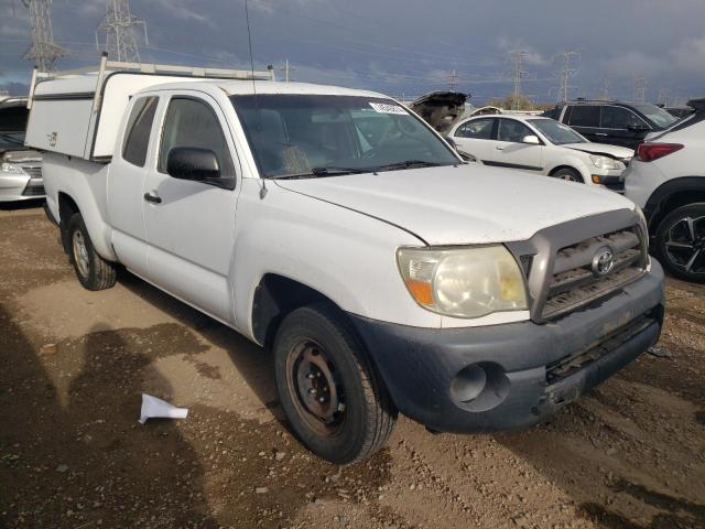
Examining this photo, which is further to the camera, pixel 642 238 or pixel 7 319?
pixel 7 319

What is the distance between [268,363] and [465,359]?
2122mm

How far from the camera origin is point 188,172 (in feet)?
9.80

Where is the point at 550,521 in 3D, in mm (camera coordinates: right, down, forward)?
(865, 1125, 2375)

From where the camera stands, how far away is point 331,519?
7.96 ft

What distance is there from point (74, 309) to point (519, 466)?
4.07 m

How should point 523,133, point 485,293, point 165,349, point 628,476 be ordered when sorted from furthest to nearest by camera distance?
point 523,133 → point 165,349 → point 628,476 → point 485,293

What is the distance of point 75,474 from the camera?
2725 mm

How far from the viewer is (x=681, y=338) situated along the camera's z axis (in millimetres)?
4133

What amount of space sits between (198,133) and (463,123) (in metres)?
8.49

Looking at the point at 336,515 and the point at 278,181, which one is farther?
the point at 278,181

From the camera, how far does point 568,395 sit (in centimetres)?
232

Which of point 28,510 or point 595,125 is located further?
point 595,125

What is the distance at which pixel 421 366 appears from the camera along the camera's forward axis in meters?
2.11

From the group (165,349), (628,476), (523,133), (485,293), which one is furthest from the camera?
(523,133)

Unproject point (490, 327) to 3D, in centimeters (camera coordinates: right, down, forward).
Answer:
(55, 25, 215)

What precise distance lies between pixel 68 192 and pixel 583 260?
457 centimetres

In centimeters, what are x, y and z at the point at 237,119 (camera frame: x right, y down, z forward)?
(-67, -84, 317)

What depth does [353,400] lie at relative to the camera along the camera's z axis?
2.42 metres

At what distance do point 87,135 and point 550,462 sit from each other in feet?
14.0

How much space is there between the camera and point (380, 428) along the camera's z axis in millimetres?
2447

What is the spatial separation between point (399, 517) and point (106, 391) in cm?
212

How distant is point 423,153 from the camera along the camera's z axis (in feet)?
12.2
